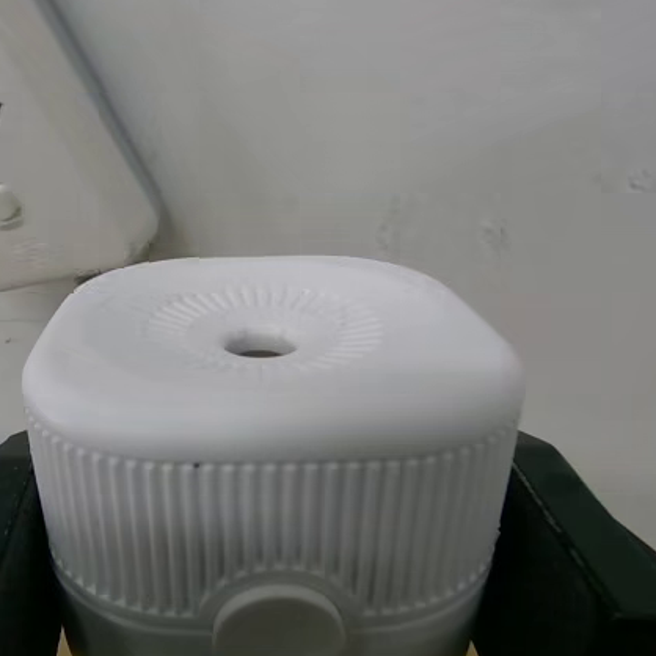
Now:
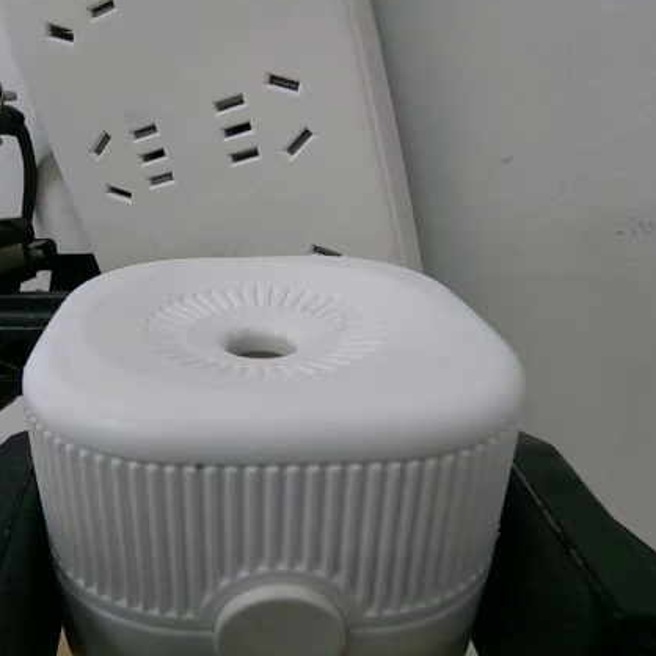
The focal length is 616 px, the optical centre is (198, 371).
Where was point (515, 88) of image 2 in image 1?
out of view
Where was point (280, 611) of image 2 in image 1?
moved
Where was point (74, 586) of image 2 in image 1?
on the gripper
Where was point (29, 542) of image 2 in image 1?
on the gripper
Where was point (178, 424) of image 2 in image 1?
moved
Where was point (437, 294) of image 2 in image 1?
on the gripper
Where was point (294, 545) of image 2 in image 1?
moved
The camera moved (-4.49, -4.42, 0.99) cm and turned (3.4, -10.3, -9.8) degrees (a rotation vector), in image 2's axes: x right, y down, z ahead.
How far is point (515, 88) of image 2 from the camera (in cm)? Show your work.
Same point in image 1: out of view, so can't triangulate
Estimated depth ≈ 14.9 cm
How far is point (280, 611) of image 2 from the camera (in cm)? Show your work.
Same point in image 1: it moved, so can't triangulate
Estimated depth ≈ 6.2 cm
